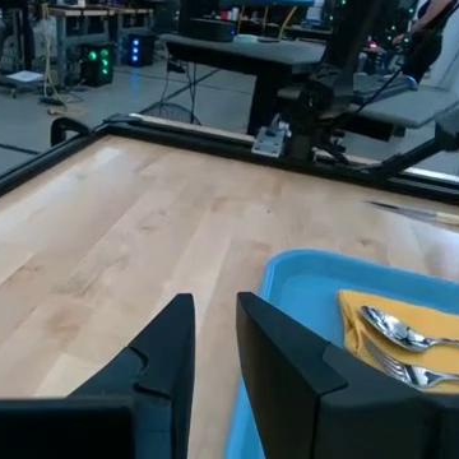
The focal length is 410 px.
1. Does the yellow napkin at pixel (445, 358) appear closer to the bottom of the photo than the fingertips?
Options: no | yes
yes
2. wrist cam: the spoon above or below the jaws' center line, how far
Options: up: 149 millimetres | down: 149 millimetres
down: 149 millimetres
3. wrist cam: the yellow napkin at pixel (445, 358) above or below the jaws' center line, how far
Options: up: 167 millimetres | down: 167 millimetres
down: 167 millimetres
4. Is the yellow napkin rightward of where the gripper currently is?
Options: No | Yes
Yes
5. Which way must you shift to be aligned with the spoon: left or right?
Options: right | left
right
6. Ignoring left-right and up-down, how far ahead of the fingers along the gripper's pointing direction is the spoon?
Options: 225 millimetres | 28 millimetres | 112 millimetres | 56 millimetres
225 millimetres
